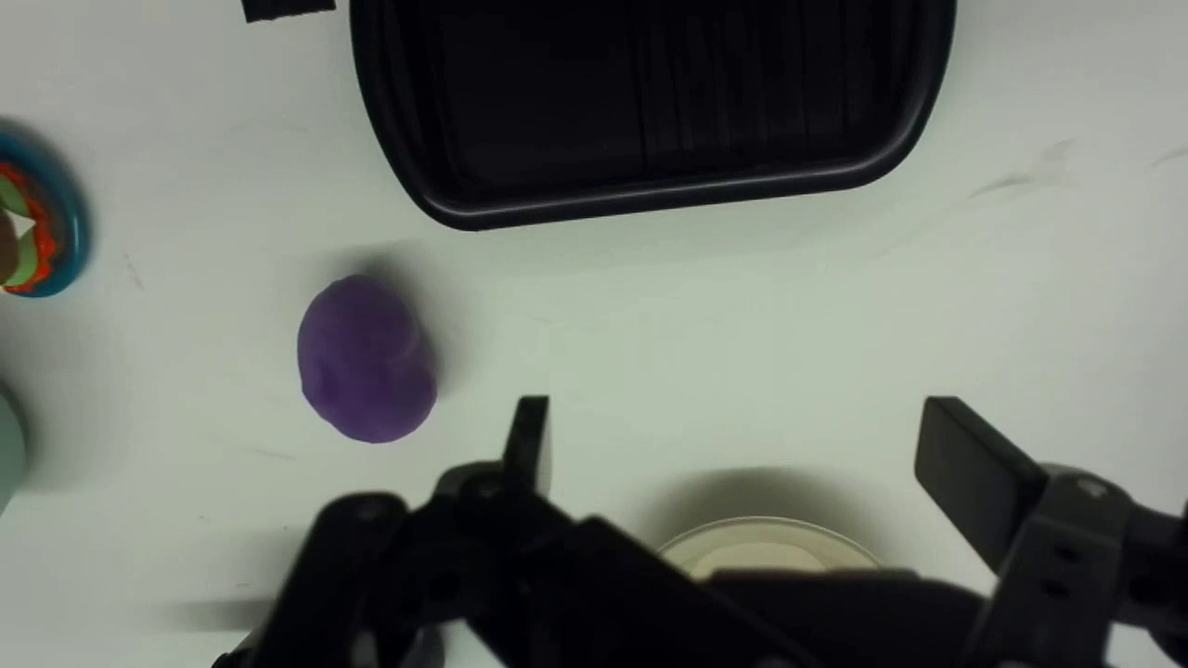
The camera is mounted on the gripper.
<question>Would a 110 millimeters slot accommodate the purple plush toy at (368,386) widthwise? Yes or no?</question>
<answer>yes</answer>
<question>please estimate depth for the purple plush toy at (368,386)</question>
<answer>The depth is 0.338 meters.</answer>
